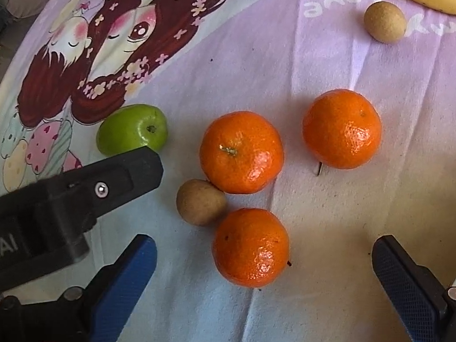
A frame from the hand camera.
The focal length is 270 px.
[request] Which side of the green fruit near (x=131, y=127) would I tap, left or right as seen in the image, to move it closer to the tangerine near (x=241, y=153)?
[reply] left
[request] If the tangerine near (x=241, y=153) got shoved toward the green fruit near (x=131, y=127), would it move to the right from the camera's view?
[reply] no
